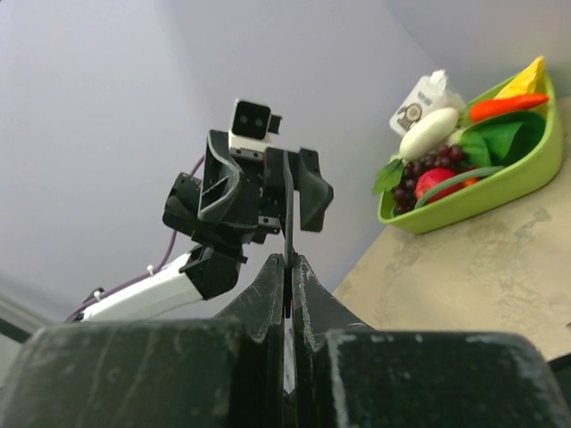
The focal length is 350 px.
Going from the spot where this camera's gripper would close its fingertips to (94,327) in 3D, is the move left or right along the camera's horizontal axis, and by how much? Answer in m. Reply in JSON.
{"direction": "left", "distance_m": 0.018}

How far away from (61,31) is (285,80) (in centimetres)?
45.4

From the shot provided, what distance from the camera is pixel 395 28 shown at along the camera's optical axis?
79.3 cm

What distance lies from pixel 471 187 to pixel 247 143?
37.8 cm

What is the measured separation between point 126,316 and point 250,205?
271 millimetres

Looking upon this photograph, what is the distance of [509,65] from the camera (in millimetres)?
669

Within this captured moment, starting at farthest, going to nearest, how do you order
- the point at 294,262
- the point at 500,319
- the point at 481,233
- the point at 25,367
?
the point at 481,233 → the point at 500,319 → the point at 294,262 → the point at 25,367

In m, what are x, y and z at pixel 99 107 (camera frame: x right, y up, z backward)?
(-0.401, 0.233, -0.722)

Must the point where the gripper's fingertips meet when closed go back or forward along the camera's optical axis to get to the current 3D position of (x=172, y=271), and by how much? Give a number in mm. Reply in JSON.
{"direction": "forward", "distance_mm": 314}

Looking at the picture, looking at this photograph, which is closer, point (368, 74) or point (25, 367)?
point (25, 367)

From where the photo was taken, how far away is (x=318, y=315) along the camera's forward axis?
8.3 cm

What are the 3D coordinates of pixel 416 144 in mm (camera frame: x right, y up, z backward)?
(244, 147, -690)

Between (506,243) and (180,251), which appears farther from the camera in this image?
(180,251)

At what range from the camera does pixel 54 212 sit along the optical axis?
748 mm

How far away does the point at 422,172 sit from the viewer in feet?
2.21

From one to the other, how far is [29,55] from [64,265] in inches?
17.09

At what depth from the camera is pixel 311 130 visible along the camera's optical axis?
2.658 ft

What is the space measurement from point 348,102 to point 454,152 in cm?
28.9

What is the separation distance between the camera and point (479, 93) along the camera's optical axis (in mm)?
807

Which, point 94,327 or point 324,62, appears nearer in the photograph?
point 94,327

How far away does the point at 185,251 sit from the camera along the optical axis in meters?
0.81

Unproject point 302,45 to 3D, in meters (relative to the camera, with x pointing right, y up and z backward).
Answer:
(0.023, 0.383, -0.766)

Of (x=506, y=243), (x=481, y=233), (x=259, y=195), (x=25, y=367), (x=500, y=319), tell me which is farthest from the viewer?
(x=481, y=233)

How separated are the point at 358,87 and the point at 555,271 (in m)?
0.55

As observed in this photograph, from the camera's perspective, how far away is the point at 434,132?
0.67 metres

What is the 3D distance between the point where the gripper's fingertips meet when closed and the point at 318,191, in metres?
0.18

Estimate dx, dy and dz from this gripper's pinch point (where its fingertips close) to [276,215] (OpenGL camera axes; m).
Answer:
(-0.016, 0.022, -0.222)
